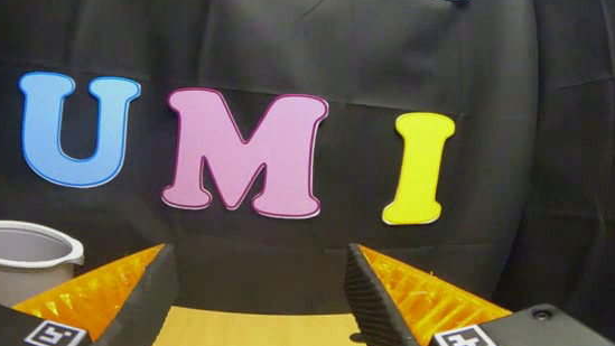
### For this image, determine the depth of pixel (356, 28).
around 75.1 cm

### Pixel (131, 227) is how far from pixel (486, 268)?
around 94.9 cm

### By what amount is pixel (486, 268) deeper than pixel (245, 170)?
around 18.0 cm

